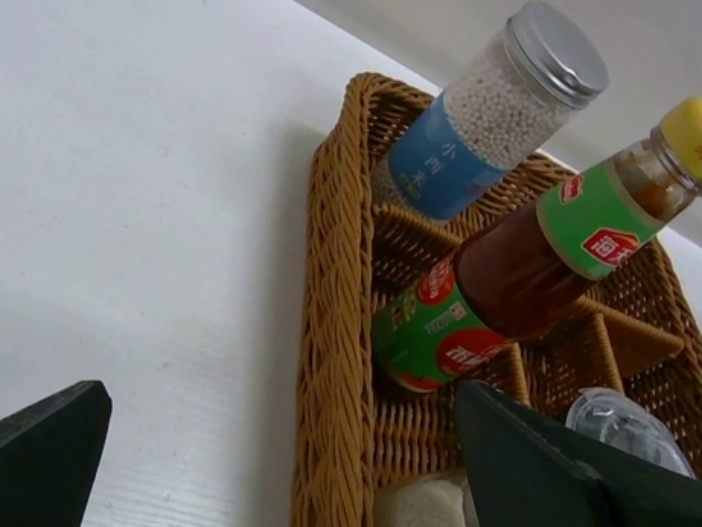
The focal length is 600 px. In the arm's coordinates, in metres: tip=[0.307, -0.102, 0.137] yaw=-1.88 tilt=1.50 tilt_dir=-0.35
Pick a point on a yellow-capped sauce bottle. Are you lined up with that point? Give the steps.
Yellow-capped sauce bottle: at (500, 290)
Going straight down, the gripper lands at: (134, 523)
Error right in the image: about 0.111 m
Error up in the image: about 0.086 m
Image right, in the arm's axes = (cos(yaw), sin(yaw)) = (cos(-1.88), sin(-1.88)) = (-0.304, -0.953)
Image up, in the arm's axes = (-sin(yaw), cos(yaw)) = (0.953, -0.304)
Move = error right * image right + error up * image up = 0.111 * (-0.304, -0.953) + 0.086 * (0.953, -0.304) = (0.048, -0.132) m
New position = tip + move = (0.307, -0.102) + (0.048, -0.132) = (0.355, -0.234) m
Distance to move = sqrt(0.048^2 + (-0.132)^2) = 0.140 m
Lined up (within 0.02 m)? 0.140 >= 0.02, so no
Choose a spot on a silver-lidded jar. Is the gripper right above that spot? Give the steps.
Silver-lidded jar: at (541, 69)
Going straight down, the gripper lands at: (134, 523)
Error right in the image: about 0.117 m
Error up in the image: about 0.187 m
Image right, in the arm's axes = (cos(yaw), sin(yaw)) = (cos(-1.88), sin(-1.88)) = (-0.304, -0.953)
Image up, in the arm's axes = (-sin(yaw), cos(yaw)) = (0.953, -0.304)
Move = error right * image right + error up * image up = 0.117 * (-0.304, -0.953) + 0.187 * (0.953, -0.304) = (0.143, -0.168) m
New position = tip + move = (0.307, -0.102) + (0.143, -0.168) = (0.450, -0.270) m
Distance to move = sqrt(0.143^2 + (-0.168)^2) = 0.221 m
Lined up (within 0.02 m)? 0.221 >= 0.02, so no
